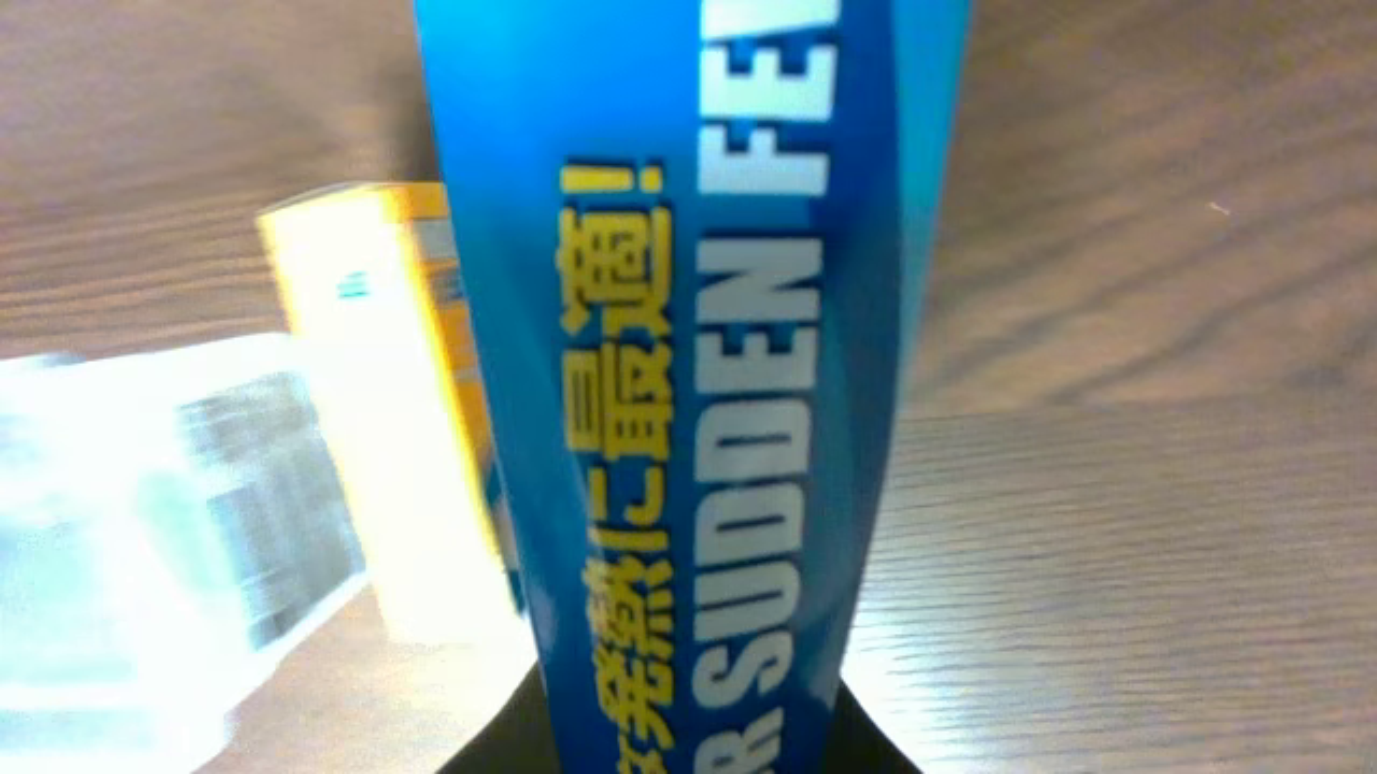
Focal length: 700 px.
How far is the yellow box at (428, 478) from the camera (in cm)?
21.5
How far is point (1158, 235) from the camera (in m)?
0.203
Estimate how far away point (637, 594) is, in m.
0.054
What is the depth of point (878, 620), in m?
0.254
